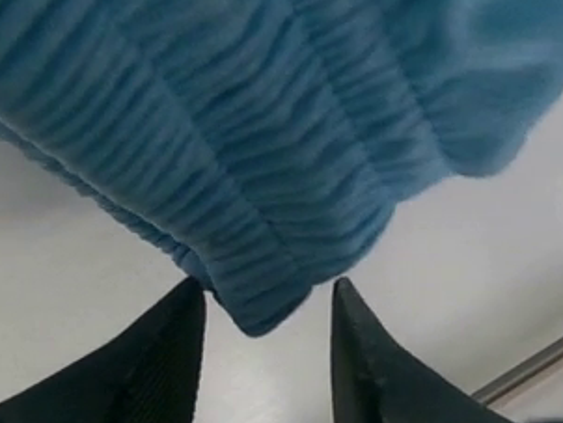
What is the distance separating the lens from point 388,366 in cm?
9.7

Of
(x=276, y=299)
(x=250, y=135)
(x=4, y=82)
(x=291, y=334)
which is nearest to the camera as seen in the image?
(x=4, y=82)

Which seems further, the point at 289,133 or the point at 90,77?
the point at 289,133

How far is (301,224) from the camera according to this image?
135mm

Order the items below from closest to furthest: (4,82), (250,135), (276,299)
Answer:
(4,82)
(250,135)
(276,299)

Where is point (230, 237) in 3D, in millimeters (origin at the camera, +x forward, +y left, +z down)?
(131, 9, 5)

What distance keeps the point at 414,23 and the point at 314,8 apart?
0.020 meters

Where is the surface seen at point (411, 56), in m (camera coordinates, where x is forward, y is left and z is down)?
(0.128, -0.023, -0.027)

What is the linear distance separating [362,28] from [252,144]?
2.7cm

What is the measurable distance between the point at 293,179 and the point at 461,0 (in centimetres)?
4.2

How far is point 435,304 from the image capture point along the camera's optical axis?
0.272 m

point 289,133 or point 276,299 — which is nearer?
point 289,133

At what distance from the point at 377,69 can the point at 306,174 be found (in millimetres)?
22

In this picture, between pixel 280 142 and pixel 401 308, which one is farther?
pixel 401 308

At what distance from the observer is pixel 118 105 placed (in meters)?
0.107

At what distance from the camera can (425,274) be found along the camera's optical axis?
0.828 ft

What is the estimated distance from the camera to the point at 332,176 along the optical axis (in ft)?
0.430

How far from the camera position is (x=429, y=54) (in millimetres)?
128

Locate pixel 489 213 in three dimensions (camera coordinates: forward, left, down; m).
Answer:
(0.243, -0.069, 0.001)

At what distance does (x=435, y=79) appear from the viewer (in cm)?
13.1

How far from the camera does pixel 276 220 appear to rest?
0.438 ft

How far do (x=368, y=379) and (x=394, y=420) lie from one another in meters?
0.014

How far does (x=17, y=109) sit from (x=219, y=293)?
0.175 ft
